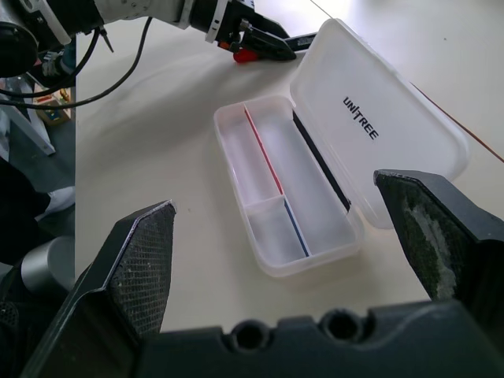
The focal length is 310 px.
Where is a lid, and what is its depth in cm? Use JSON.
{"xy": [368, 121], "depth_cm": 24.9}
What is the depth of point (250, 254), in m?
0.251
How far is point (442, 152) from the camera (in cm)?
19.6
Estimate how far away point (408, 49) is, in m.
0.427
